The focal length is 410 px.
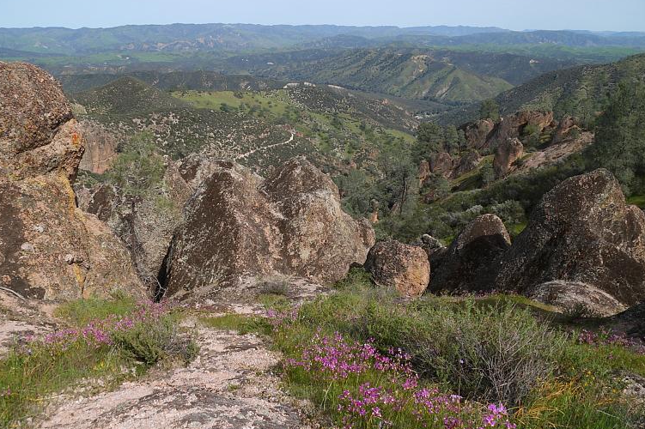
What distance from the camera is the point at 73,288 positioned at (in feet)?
45.6

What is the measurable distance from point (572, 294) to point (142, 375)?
1578 centimetres

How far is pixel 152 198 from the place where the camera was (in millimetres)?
22254

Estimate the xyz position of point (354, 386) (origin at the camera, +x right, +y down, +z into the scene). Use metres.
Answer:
(0.48, 2.61, 6.12)

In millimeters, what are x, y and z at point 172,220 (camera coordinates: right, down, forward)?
(-8112, 352, 21899)

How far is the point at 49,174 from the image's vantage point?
52.0 feet

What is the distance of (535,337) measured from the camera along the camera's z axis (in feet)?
21.4

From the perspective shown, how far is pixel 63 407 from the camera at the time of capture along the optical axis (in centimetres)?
575

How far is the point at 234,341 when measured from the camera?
9.30 metres

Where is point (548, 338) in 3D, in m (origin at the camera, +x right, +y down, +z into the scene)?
(3.75, 2.06, 6.70)

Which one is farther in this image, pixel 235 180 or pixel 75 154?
pixel 235 180

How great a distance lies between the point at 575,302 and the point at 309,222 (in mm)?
12706

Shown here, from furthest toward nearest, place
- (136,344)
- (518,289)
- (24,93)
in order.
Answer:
1. (518,289)
2. (24,93)
3. (136,344)

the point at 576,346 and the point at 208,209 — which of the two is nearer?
the point at 576,346

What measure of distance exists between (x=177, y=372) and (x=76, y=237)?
1047 centimetres

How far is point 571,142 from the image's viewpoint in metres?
78.6

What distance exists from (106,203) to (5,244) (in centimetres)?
1001

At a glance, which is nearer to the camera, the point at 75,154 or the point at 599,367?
the point at 599,367

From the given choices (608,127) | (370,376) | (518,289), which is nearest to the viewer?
(370,376)

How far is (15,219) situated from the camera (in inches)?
543

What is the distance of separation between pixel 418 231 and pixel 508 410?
56.0m

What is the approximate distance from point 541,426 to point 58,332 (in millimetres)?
8927

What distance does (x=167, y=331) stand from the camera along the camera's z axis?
26.6 feet
